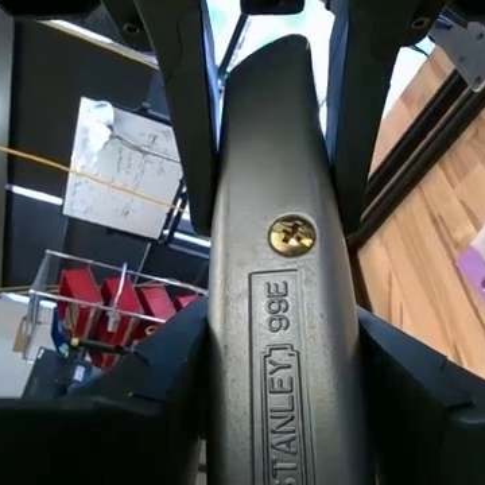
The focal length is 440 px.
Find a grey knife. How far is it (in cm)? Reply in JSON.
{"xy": [280, 336], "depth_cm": 8.0}
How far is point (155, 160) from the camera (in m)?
3.37
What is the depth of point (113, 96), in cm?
307.7
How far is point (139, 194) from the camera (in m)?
3.52
